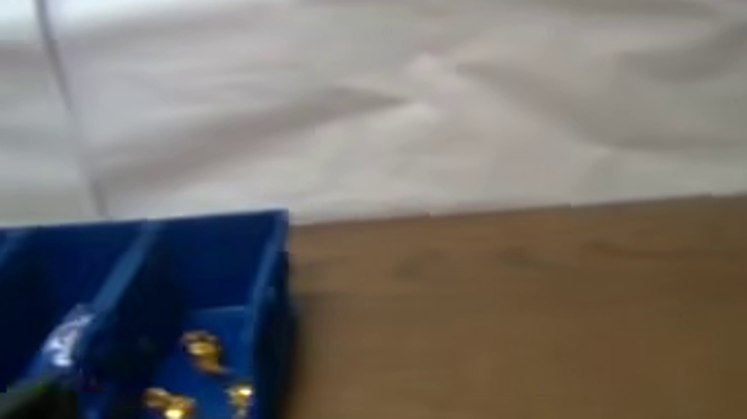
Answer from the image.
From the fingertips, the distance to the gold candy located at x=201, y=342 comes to 441 mm.
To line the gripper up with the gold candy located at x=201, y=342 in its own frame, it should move 162 mm to the left and 275 mm down.
